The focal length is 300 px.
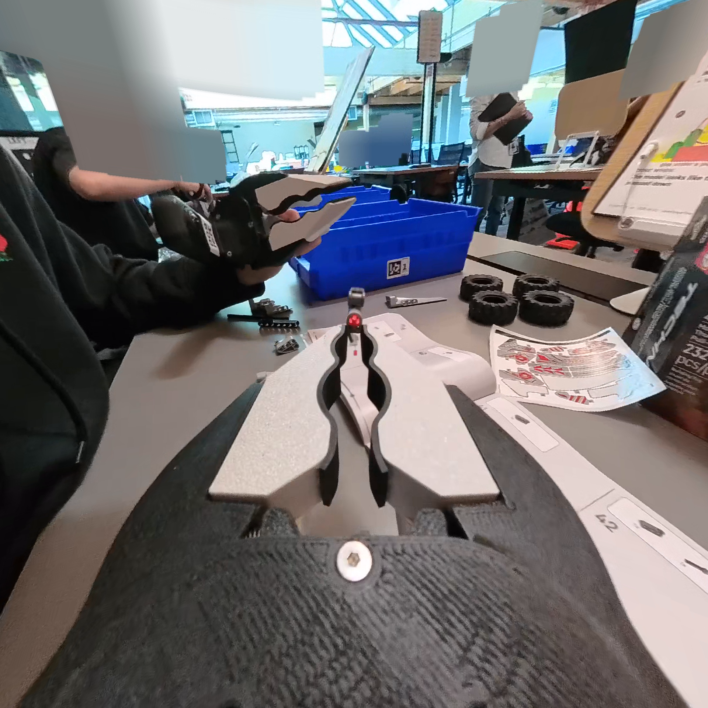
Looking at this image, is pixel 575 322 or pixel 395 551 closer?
pixel 395 551

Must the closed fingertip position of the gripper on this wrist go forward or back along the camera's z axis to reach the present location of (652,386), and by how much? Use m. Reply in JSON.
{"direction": "forward", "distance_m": 0.064}

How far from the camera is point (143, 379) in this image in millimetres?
307

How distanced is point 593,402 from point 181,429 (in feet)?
1.102

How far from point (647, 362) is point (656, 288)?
0.068 meters

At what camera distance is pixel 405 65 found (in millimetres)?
4943

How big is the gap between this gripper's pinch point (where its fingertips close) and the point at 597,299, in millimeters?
424

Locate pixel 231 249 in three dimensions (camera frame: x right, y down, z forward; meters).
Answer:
(-0.137, -0.116, 0.331)

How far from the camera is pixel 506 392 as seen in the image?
259 millimetres

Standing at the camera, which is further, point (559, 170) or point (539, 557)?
point (559, 170)

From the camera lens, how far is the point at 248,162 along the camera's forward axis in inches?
192.11

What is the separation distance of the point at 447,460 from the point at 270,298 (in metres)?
0.453

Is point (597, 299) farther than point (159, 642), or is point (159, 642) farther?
point (597, 299)

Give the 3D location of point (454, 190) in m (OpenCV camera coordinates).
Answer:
(1.159, -1.890, 3.425)

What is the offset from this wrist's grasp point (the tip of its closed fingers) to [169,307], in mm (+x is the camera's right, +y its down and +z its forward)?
(-241, -46, 235)

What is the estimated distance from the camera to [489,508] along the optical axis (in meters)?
0.061

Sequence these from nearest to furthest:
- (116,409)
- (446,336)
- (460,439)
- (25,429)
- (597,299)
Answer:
(460,439) → (25,429) → (116,409) → (446,336) → (597,299)

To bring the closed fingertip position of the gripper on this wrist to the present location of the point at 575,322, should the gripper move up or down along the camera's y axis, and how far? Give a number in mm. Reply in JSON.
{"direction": "up", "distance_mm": 22}

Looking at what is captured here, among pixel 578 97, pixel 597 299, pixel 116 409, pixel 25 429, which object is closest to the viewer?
pixel 25 429

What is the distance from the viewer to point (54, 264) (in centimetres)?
30.5

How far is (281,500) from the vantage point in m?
0.064

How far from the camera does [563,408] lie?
239mm

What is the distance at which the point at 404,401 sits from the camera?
8.8cm

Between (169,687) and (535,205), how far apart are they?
2934 millimetres

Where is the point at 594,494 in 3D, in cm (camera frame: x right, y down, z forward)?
(14.4, 8.4, 17.7)

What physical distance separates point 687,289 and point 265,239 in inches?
14.03

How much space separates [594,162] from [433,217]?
1968 mm
